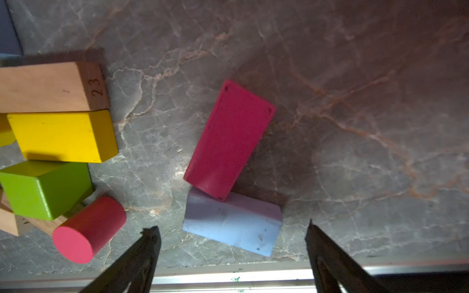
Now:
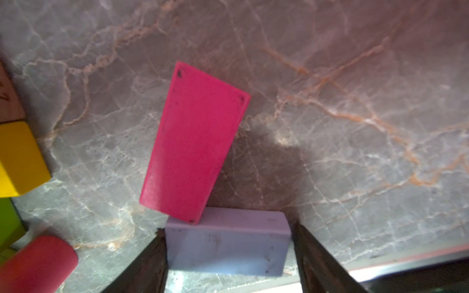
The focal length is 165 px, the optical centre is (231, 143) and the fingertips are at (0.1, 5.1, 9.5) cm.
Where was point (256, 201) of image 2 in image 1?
[271, 192]
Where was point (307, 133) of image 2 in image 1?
[319, 141]
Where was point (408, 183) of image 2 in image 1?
[406, 194]
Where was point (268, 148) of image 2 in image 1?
[285, 149]
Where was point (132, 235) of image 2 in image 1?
[169, 206]
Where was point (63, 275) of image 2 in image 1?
[113, 230]
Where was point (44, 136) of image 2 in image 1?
[119, 122]
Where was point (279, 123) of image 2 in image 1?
[296, 131]
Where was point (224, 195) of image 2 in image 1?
[245, 184]
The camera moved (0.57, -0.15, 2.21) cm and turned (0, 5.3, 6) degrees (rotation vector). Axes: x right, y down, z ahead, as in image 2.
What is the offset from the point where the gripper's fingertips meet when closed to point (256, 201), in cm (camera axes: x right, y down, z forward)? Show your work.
Match in image 1: (271, 192)
Lens distortion: small
Corrected for the turn = (271, 192) rotated by (0, -5.3, -6) degrees = (260, 187)
Disparity in y = 187 - 201 = -14 px
Pixels from centre = 187 - 143 = 44 px
Depth = (focal length · move down - pixels from centre · move ahead) / disparity = (165 · (-0.15) - 44 · 2.21) / (-14) = (-24.75 - 97.24) / (-14) = -121.99 / (-14) = 8.7 cm
Right of the camera ≈ 1.3 cm
Down from the camera ≈ 2.9 cm
From the fingertips = (right, down, depth) - fingertips = (1.3, 2.9, 8.7) - (0.1, 5.1, 9.5) = (1.2, -2.2, -0.8) cm
Between the fingers? no
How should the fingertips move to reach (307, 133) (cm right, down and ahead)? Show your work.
Match in image 1: (319, 141)
Lens distortion: small
Corrected for the turn = (319, 141) rotated by (0, -5.3, -6) degrees = (300, 133)
Disparity in x = 300 - 307 = -7 px, too small to triangulate
Depth ≈ 7.8 cm
Right of the camera = (x - centre x) · depth / focal length = (307 - 231) · 7.8 / 165 = 3.6 cm
Down from the camera = (y - centre y) · depth / focal length = (133 - 143) · 7.8 / 165 = -0.5 cm
From the fingertips = (right, down, depth) - fingertips = (3.6, -0.5, 7.8) - (0.1, 5.1, 9.5) = (3.5, -5.6, -1.7) cm
Between the fingers? no
